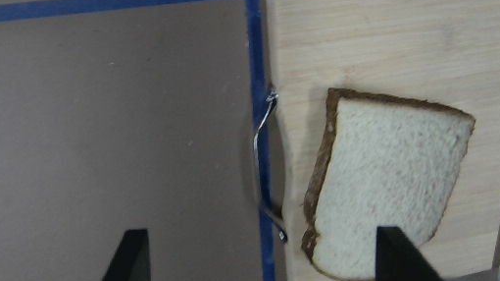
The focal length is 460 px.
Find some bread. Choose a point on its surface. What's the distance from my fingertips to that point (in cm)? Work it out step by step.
Where the fingertips would meet: at (259, 244), depth ~ 16.0 cm
Bread: at (391, 153), depth ~ 30.9 cm
Forward = object depth - fingertip depth = 30.9 - 16.0 = 14.9 cm
Right of the fingertips ~ 10.0 cm
Down from the fingertips ~ -0.8 cm
Total distance = sqrt(forward**2 + right**2 + down**2) = sqrt(14.9**2 + 10.0**2 + (-0.8)**2) = 18.0 cm
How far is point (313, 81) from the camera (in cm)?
30.0
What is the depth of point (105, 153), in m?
0.30
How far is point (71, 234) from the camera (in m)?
0.31
